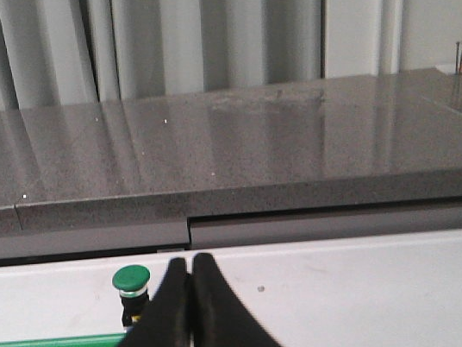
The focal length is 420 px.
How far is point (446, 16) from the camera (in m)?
1.023
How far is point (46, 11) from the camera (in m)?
1.079
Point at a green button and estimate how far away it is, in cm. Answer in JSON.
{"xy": [131, 278], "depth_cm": 42.7}
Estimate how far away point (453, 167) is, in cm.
53.4
